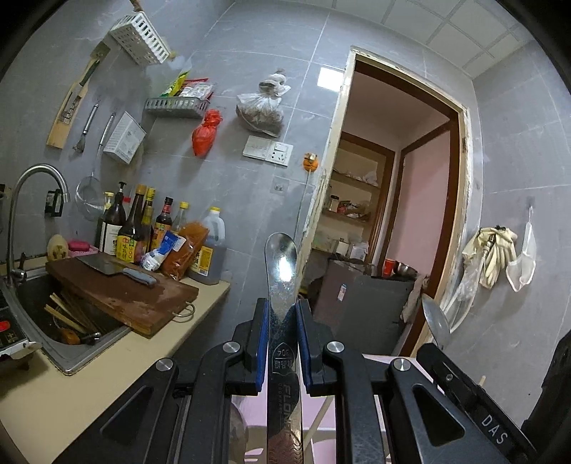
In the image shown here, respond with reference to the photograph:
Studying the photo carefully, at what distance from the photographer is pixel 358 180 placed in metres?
2.00

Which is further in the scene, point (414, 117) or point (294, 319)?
point (414, 117)

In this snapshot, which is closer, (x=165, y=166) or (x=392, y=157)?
(x=165, y=166)

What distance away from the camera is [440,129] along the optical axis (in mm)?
1135

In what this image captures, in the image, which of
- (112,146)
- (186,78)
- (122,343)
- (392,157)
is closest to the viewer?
(122,343)

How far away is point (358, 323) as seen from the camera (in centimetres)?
118.1

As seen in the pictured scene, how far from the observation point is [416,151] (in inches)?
60.83

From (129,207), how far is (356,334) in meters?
1.30

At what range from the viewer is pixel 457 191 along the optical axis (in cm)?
80.5

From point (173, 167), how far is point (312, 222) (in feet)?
1.88

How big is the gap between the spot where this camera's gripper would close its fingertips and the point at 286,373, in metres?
0.04

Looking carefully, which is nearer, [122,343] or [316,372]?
[316,372]

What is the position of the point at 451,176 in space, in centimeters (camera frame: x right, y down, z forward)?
(89.3, -38.2, 84.9)

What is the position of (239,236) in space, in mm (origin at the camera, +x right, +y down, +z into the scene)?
(-148, -44, 766)

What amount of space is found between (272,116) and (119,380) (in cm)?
79.2

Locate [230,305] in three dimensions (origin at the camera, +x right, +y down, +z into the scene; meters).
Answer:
(-0.191, 0.212, 0.786)

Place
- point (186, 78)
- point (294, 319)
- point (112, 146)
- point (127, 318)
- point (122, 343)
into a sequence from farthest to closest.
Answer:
point (186, 78), point (112, 146), point (127, 318), point (122, 343), point (294, 319)

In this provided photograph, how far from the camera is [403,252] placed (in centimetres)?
153.8

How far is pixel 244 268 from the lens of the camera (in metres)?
0.78

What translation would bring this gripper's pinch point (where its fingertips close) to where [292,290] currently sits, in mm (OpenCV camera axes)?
(6, -11, -8)

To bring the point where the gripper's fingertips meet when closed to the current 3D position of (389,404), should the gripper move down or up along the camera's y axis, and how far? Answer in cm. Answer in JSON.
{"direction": "down", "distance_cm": 1.8}

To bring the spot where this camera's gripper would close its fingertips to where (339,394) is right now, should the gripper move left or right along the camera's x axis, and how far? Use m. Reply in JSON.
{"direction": "right", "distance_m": 0.019}

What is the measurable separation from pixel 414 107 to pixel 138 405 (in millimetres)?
2198

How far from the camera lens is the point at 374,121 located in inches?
72.85

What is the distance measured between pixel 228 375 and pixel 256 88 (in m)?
0.95

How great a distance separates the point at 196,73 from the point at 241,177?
59.2 cm

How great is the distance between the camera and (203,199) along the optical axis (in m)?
0.75
